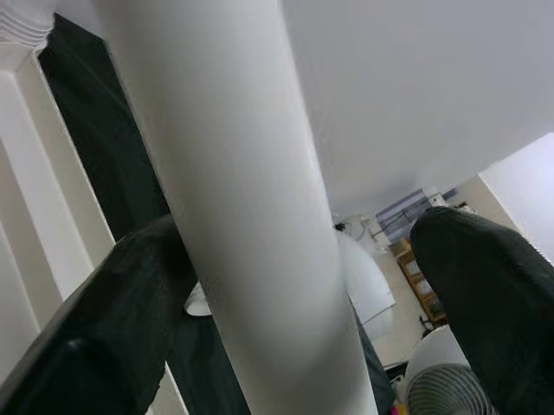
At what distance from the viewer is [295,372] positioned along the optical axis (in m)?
0.08

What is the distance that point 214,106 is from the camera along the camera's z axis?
0.06 m

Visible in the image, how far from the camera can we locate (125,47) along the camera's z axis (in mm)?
62

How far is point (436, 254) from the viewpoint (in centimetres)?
8.6

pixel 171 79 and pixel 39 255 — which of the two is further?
pixel 39 255

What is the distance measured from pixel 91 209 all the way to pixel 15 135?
74 millimetres

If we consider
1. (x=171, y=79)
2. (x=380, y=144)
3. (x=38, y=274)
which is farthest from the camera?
(x=380, y=144)

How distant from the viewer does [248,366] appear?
83 mm

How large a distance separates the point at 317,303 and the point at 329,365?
16mm

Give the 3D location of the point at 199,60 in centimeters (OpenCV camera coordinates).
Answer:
(-1.4, -2.4, 5.9)

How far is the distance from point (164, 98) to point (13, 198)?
235mm

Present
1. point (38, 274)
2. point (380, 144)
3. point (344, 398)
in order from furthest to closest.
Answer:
point (380, 144) → point (38, 274) → point (344, 398)

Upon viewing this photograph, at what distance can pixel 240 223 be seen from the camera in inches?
2.67

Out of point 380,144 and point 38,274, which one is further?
point 380,144

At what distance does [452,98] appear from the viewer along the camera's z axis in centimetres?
83.9

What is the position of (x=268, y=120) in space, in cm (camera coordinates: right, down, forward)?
(-0.3, -1.6, 6.7)

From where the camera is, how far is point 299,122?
0.07 metres

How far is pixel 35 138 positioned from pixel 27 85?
0.05 metres

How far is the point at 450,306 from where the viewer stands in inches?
3.18

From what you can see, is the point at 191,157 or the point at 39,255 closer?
the point at 191,157

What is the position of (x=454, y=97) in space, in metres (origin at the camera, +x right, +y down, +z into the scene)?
(0.409, -0.256, 0.840)

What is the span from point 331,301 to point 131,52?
0.06 metres

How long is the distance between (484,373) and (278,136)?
0.208 ft
